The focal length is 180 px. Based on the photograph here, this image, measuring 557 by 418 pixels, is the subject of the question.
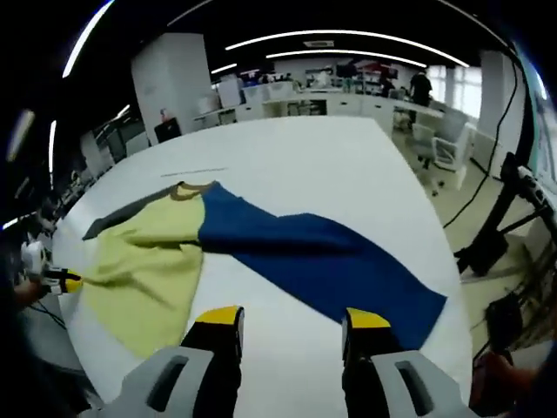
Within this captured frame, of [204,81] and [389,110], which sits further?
[204,81]

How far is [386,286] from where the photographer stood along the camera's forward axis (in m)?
0.172

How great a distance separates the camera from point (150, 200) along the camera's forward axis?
0.378 metres

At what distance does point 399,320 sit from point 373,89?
5490 mm

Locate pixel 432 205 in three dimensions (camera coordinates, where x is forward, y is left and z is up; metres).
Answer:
(0.254, -0.253, 0.032)

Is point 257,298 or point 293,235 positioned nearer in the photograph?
point 257,298

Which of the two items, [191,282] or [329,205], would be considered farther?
[329,205]

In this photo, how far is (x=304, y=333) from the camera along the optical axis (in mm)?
152

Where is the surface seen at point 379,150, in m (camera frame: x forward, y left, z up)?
(0.434, -0.249, 0.203)

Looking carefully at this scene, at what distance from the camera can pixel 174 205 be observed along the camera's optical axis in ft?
1.099

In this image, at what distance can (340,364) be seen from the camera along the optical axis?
12.4cm

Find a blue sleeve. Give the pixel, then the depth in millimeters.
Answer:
[322, 261], 206 millimeters

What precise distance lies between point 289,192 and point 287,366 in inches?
10.42

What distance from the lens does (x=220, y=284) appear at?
7.93 inches

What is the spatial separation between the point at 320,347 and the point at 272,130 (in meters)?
0.723

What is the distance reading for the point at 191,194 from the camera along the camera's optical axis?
0.354 metres

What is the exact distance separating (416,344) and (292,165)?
0.390m

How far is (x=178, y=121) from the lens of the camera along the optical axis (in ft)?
6.943
